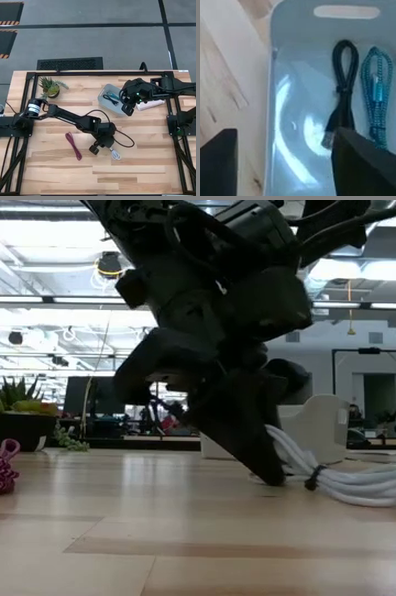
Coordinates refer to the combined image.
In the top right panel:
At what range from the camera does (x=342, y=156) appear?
0.10 m

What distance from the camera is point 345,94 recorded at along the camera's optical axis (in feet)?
1.22

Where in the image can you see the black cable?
(343, 91)

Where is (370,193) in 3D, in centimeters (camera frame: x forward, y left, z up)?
(8.2, -1.5, -2.0)

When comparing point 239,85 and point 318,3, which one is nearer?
point 318,3

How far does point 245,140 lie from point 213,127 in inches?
1.36

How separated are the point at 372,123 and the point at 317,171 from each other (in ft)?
0.22

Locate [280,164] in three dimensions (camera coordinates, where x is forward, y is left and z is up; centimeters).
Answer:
(35.7, 1.8, -6.2)

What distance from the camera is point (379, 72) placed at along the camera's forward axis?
37.5cm

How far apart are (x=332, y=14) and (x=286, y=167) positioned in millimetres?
149

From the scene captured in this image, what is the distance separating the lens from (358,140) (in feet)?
0.32

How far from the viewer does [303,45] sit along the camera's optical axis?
15.01 inches

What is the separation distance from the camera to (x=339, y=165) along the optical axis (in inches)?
3.93

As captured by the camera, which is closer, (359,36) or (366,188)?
(366,188)

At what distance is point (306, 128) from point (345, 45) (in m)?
0.09

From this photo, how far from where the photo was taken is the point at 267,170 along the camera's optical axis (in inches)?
13.24

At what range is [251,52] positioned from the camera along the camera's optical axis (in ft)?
1.27
